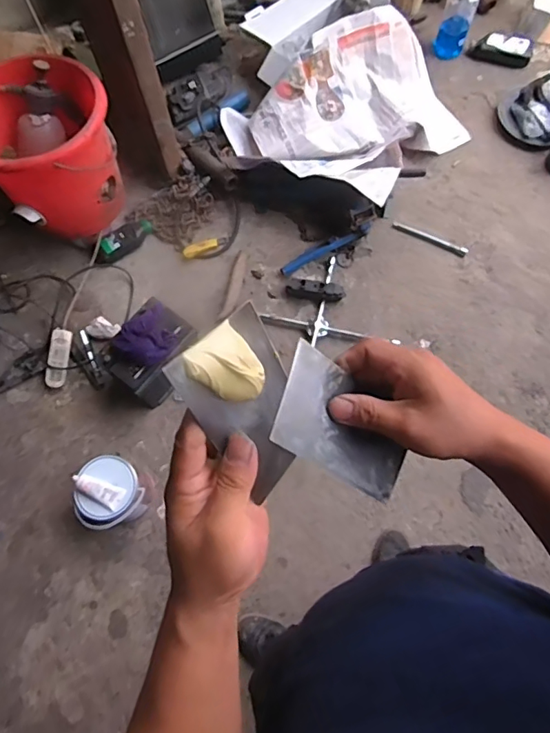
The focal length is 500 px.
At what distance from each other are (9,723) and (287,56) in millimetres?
2111

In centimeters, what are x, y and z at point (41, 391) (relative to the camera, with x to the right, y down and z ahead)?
(-70.1, 7.6, 151.4)

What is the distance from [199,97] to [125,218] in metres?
0.50

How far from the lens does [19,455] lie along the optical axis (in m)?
1.46

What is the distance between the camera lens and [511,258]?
162.3 centimetres

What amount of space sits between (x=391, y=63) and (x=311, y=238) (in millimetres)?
712

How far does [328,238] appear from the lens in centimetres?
161.3

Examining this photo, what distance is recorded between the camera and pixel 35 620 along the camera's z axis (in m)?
1.30

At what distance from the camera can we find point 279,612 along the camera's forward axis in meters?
1.27

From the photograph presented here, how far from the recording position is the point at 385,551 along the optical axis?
4.250 feet

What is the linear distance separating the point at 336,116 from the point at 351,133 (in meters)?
0.07

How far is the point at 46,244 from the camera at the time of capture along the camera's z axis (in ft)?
5.45

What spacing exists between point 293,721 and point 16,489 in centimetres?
121.3

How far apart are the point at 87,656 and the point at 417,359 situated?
1.31 metres

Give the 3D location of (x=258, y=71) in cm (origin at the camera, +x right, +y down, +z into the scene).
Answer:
(-5.5, -100.7, 171.7)

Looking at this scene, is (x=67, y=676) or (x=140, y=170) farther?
(x=140, y=170)

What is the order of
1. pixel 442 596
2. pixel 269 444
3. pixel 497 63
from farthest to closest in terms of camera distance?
pixel 497 63 > pixel 442 596 > pixel 269 444

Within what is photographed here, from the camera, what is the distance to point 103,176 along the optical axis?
1.34 metres

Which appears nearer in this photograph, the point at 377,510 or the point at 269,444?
the point at 269,444

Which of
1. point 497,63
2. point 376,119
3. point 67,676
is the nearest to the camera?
point 67,676

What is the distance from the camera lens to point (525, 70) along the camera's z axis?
193.8 centimetres

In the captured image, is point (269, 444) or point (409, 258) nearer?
point (269, 444)

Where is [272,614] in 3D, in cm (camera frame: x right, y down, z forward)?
(-0.6, 62.7, 127.5)
